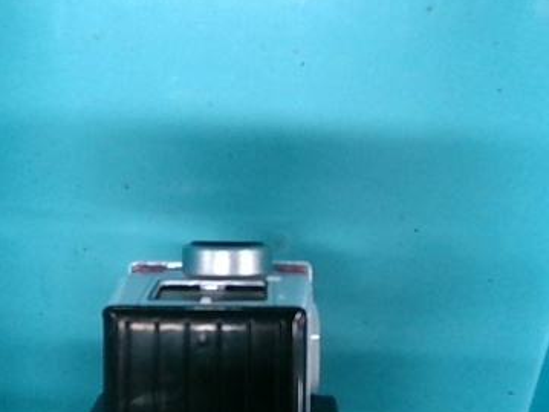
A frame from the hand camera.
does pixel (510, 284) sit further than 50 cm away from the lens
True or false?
False.
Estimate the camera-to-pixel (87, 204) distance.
19.7 cm.
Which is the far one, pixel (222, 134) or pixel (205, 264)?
Pixel (222, 134).
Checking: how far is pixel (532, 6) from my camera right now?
19.4 cm.
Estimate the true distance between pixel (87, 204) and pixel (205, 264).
6.7 cm.
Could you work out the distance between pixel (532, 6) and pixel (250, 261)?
12.7 cm.
